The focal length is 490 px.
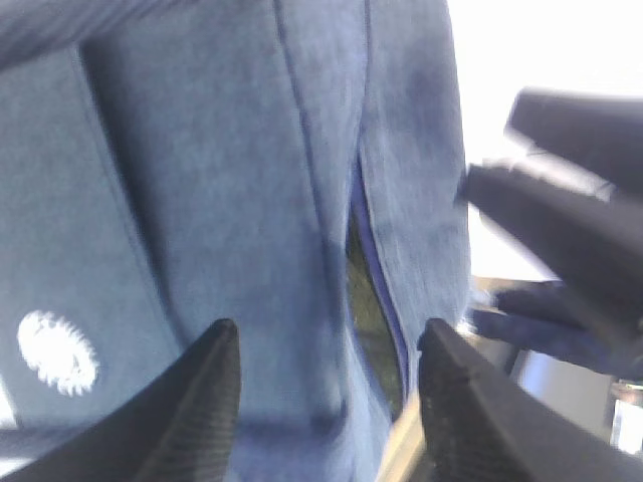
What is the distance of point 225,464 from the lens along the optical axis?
0.105 meters

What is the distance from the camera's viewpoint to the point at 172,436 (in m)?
0.072

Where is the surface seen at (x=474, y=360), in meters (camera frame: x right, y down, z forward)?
(0.029, 0.026, 0.096)

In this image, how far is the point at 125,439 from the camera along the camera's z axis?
70 mm

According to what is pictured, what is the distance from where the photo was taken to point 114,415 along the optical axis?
7.7 cm

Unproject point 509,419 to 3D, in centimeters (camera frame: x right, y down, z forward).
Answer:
(2.9, 3.0, 7.7)

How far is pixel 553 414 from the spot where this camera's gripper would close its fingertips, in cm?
5.4

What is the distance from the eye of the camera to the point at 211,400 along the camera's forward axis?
0.303ft

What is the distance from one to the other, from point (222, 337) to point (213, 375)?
1.1 cm

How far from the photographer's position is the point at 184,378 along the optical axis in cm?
8.8

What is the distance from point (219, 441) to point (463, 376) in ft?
0.163

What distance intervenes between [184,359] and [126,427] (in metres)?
0.022

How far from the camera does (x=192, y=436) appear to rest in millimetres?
80

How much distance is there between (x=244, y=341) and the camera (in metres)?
0.143

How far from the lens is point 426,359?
0.112 m

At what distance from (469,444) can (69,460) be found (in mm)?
62

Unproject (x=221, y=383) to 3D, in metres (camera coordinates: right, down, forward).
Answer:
(-0.020, 0.032, 0.099)
